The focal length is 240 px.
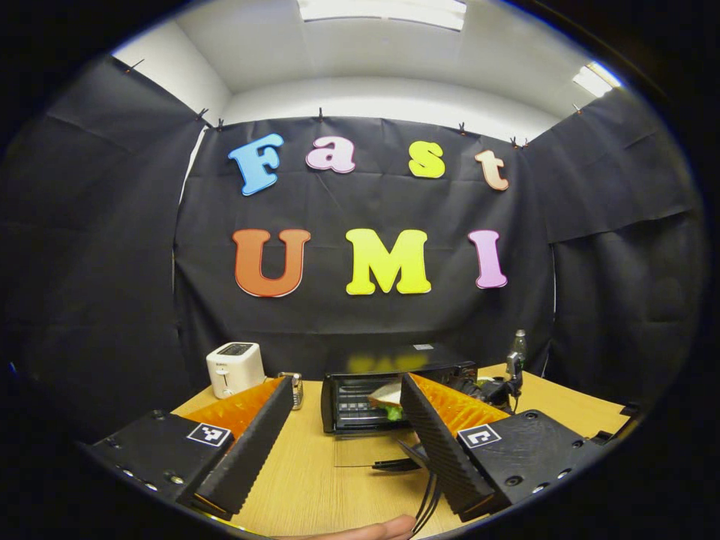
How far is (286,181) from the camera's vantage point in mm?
877

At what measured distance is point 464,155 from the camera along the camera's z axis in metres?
0.98

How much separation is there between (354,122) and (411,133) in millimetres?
279

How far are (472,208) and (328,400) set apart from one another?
96.9cm

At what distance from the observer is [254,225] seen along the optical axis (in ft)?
2.76

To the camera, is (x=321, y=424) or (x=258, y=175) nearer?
(x=321, y=424)

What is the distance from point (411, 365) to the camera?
0.44 m

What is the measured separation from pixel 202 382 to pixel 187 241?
2.190 ft

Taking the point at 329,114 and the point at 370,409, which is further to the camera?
the point at 329,114

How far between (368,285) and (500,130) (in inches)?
54.95

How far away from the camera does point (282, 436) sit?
1.210 feet

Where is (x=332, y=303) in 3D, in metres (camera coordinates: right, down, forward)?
(-0.096, 0.133, 0.832)

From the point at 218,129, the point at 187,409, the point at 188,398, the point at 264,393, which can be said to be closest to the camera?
the point at 264,393

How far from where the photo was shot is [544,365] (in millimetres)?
833

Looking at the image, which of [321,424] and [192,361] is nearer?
[321,424]

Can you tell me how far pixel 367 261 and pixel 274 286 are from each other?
1.160 feet

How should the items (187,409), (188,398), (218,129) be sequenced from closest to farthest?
(187,409) → (188,398) → (218,129)

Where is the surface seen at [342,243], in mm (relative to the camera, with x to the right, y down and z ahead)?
(-65, -112, 880)

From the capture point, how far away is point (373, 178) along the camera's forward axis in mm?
928

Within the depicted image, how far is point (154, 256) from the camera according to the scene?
62.6cm

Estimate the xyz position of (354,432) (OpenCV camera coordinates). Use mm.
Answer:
(-8, 381, 389)

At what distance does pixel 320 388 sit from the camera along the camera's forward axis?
0.65 metres

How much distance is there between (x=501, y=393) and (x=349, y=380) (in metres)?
0.27
